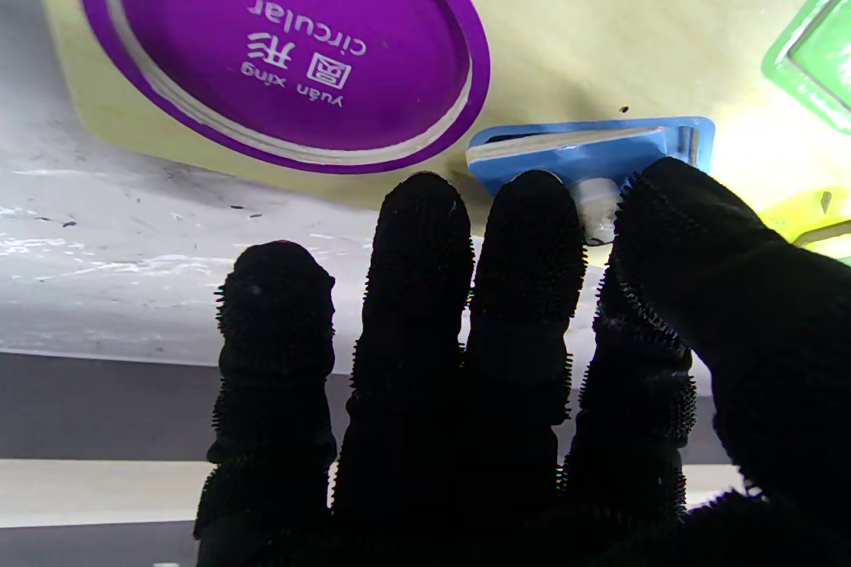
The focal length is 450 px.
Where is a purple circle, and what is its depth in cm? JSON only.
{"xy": [327, 58], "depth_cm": 6.1}
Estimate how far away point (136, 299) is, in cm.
17.7
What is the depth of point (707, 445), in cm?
59.2
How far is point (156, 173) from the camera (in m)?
0.094
